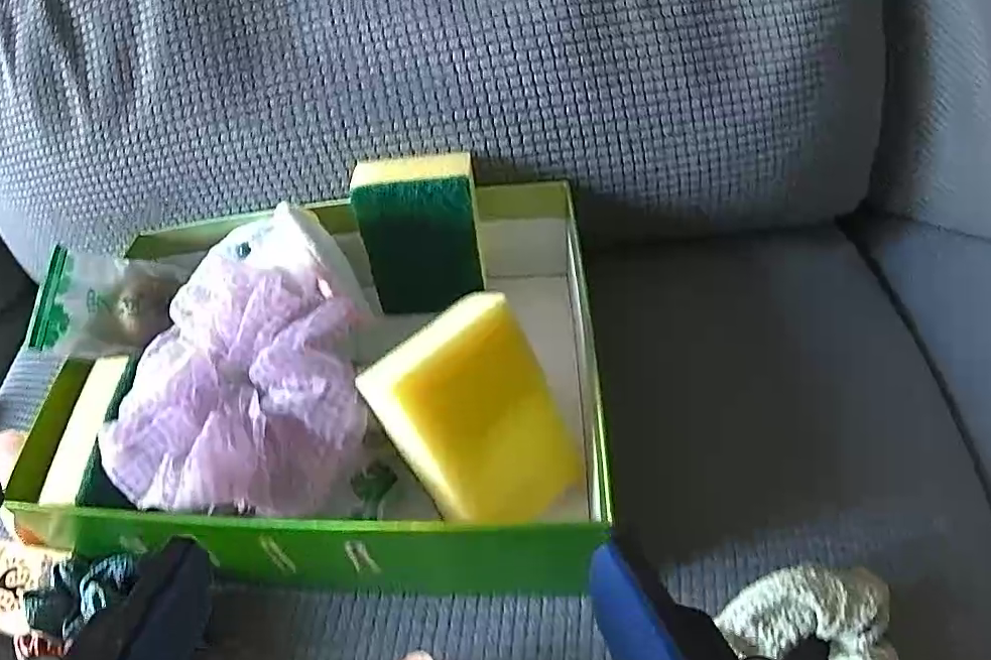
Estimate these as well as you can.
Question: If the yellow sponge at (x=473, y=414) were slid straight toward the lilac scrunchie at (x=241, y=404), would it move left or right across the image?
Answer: left

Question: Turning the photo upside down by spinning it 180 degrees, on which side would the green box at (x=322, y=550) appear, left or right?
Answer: right

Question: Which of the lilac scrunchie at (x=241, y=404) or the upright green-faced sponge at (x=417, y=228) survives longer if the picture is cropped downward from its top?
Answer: the lilac scrunchie

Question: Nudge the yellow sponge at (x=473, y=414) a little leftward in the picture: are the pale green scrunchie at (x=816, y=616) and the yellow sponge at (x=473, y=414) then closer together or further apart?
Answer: further apart

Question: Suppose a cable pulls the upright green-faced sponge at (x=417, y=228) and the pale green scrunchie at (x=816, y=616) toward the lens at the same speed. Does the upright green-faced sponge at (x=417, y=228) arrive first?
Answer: no

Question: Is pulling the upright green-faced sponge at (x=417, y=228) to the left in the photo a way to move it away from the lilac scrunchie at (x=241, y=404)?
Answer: no

